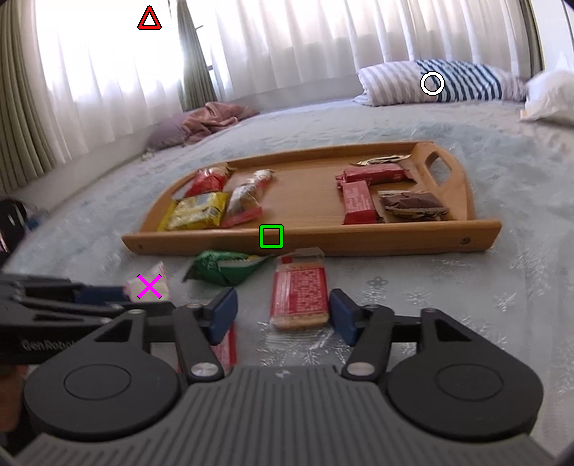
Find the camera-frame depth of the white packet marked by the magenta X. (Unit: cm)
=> 17.9
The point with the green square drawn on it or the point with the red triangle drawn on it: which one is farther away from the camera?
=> point with the red triangle drawn on it
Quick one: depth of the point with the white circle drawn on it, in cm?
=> 92.1
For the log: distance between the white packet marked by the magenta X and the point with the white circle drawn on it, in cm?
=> 125.8
